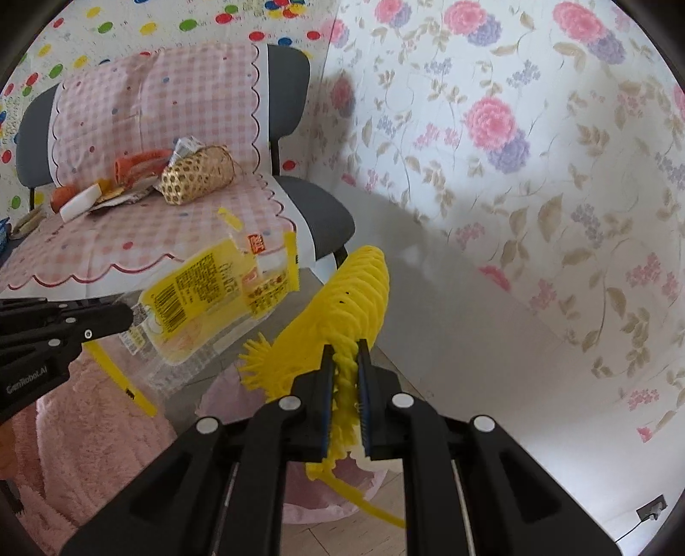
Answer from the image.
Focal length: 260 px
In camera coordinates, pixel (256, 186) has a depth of 46.4 centimetres.
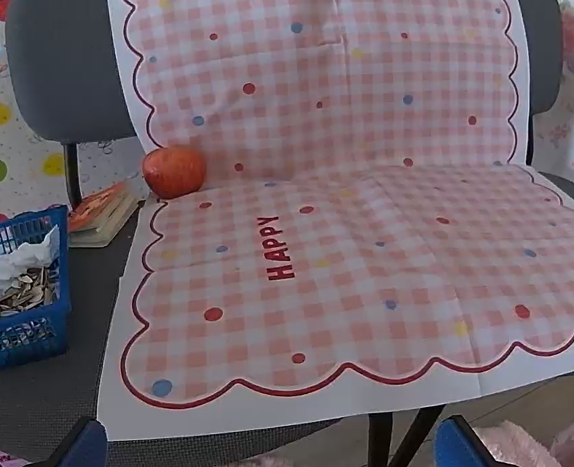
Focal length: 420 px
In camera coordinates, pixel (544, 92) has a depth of 55.9 centimetres.
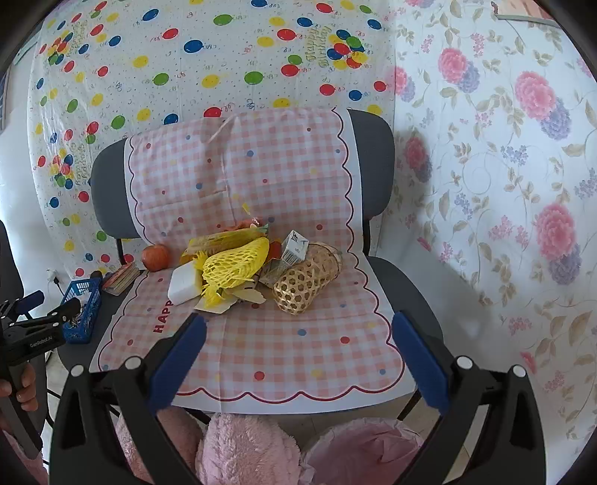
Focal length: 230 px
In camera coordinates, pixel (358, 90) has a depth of 58.0 centimetres.
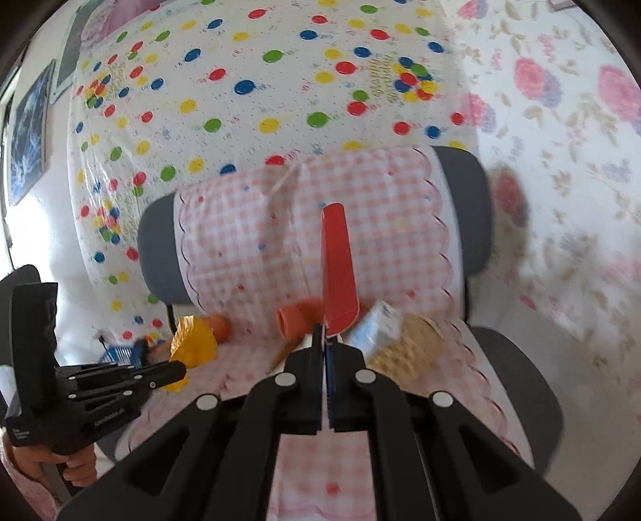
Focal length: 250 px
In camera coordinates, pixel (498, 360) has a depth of 30.4 centimetres.
